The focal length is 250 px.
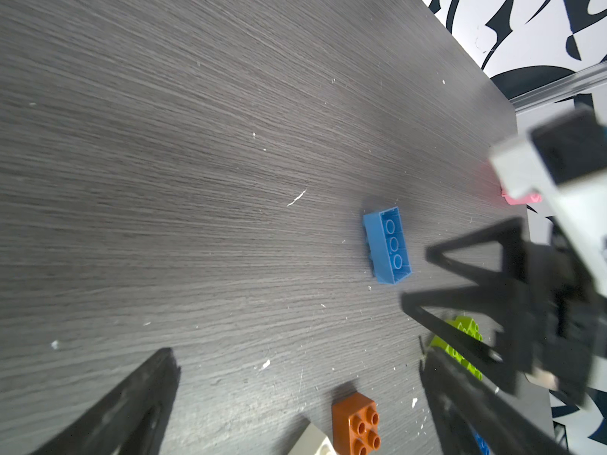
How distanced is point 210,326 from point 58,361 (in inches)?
2.72

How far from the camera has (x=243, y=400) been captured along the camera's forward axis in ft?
0.542

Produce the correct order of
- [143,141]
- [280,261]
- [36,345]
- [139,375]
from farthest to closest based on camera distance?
[280,261] > [143,141] > [36,345] > [139,375]

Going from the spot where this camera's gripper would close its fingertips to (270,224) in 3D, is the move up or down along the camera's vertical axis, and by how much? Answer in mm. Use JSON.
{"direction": "up", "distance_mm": 50}

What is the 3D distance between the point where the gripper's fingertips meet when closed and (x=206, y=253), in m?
0.091

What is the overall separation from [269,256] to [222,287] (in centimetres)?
3.9

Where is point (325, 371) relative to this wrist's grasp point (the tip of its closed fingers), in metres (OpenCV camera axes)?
(0.021, 0.060, 0.112)

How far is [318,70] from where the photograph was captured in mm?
235

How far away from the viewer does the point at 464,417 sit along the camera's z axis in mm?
77

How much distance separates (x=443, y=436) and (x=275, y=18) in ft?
0.884

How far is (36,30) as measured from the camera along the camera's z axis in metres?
0.117

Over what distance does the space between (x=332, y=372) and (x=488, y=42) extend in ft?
2.158

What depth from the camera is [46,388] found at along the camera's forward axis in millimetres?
111

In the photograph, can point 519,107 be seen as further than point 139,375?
Yes

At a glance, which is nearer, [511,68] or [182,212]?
[182,212]

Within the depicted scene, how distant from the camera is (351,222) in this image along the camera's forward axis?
24.3cm

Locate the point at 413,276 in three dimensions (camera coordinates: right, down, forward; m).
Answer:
(0.124, 0.051, 0.297)

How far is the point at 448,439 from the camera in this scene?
0.084 meters

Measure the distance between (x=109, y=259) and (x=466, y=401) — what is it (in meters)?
0.159

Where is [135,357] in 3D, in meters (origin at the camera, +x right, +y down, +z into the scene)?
(-0.088, 0.063, 0.132)

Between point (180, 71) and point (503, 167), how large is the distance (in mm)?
203

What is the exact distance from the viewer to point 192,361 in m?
0.149

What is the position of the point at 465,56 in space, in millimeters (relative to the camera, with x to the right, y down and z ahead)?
(305, -304, 482)

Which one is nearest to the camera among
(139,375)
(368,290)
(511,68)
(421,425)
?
(139,375)

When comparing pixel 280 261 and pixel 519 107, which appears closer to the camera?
pixel 280 261

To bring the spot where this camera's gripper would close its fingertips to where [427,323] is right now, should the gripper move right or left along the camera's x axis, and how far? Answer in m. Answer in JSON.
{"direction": "right", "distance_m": 0.093}

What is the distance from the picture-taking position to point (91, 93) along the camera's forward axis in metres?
0.129
